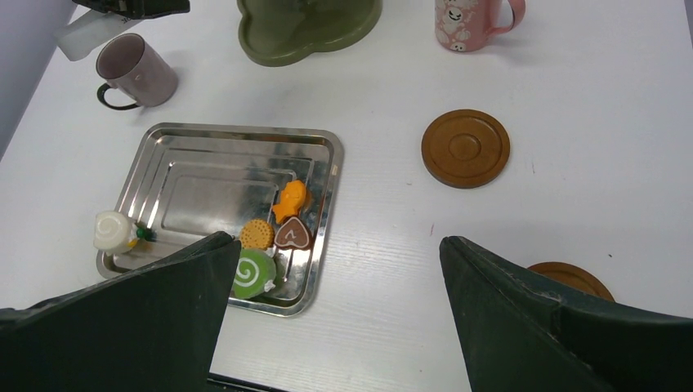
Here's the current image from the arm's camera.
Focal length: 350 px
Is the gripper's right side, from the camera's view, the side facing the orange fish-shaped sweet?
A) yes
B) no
B)

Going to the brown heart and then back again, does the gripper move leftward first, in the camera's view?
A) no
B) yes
B)

